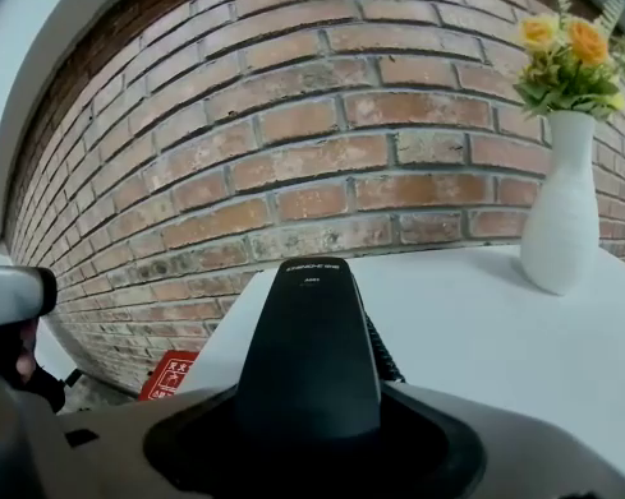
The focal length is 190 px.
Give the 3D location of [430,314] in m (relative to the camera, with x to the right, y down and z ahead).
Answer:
(0.115, 0.060, 0.163)

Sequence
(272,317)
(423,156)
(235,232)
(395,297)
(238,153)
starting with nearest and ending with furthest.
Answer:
(272,317) → (395,297) → (423,156) → (238,153) → (235,232)

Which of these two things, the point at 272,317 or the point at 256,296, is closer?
the point at 272,317

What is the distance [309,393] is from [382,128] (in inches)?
11.88

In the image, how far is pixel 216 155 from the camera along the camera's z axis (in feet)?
0.892

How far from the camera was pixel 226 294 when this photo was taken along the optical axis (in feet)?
1.179

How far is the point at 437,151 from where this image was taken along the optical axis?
23.9 cm

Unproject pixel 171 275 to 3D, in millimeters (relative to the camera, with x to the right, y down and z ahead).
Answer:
(-299, 45, 356)

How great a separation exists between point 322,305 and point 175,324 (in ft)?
1.618

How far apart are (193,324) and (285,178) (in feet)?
1.305

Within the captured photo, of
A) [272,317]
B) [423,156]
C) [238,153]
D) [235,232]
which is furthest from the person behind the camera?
[235,232]

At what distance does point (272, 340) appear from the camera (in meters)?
0.096

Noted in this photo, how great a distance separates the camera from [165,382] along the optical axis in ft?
1.092

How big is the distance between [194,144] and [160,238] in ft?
0.628

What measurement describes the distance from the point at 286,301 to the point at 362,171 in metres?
0.222

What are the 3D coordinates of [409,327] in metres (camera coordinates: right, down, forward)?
(0.089, 0.068, 0.154)

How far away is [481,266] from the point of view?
0.216m

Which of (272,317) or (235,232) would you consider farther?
(235,232)

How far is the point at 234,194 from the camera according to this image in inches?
11.47

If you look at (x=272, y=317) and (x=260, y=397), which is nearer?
(x=260, y=397)

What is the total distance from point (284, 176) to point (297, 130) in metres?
0.066

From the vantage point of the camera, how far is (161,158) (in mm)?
277

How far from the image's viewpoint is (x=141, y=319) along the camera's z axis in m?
0.424
